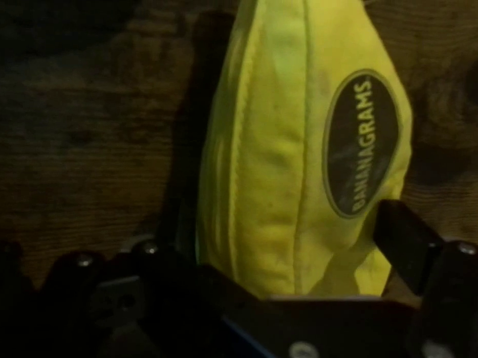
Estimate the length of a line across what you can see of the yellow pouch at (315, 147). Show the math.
True size ≈ 7.7 cm
Edges: (206, 142), (409, 153)
Size in pixels = √((409 − 206)² + (153 − 142)²) = 203 px
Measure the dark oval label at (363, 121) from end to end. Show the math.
True size ≈ 5.1 cm
Edges: (347, 216), (372, 70)
Size in pixels = √((372 − 347)² + (216 − 70)²) = 148 px
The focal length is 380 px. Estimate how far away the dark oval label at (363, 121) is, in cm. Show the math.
Depth = focal length × true size ÷ size in pixels = 380 × 5.1 ÷ 148 = 13.1 cm
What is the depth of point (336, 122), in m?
0.12
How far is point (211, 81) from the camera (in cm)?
15.9
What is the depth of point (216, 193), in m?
0.14
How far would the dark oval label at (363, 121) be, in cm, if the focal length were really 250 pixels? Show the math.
Depth = focal length × true size ÷ size in pixels = 250 × 5.1 ÷ 148 = 8.6 cm
